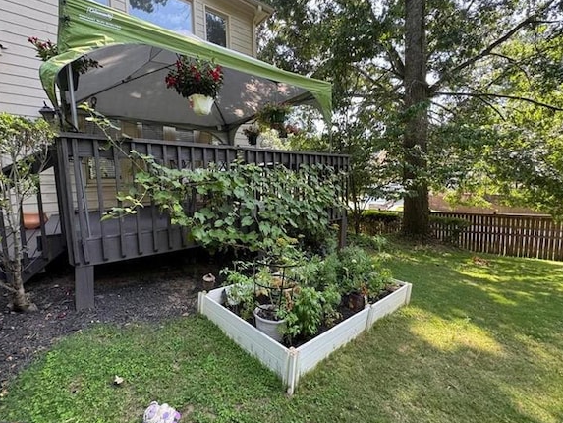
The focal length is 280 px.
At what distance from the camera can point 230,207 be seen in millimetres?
2976

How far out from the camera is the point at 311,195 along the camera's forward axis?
373 cm

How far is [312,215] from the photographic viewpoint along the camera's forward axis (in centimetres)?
360

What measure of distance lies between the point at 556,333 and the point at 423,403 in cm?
203

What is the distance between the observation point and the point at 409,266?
5105 millimetres

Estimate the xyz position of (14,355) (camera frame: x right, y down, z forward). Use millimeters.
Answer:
(-1798, 967, 1843)

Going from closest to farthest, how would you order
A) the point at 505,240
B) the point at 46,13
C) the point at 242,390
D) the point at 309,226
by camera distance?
the point at 242,390 < the point at 309,226 < the point at 46,13 < the point at 505,240

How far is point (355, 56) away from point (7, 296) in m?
7.04

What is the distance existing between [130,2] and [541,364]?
7813 millimetres

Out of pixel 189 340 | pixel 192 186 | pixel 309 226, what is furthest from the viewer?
pixel 309 226

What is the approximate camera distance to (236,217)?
304cm

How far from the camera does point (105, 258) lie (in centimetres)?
247

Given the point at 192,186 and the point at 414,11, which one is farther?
the point at 414,11

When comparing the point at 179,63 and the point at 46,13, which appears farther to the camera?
the point at 46,13

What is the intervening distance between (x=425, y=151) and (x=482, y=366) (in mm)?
5362

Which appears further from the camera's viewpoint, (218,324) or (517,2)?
(517,2)

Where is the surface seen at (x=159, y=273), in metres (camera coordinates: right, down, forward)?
(-1.47, 0.75, 3.36)

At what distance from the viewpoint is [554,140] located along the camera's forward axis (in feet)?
21.1

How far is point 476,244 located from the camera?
7.54 m

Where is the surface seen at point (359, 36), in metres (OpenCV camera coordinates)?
(1.62, -3.67, 6.04)

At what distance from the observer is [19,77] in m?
4.17

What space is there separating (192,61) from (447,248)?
6.95 metres

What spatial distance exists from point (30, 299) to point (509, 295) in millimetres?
5446
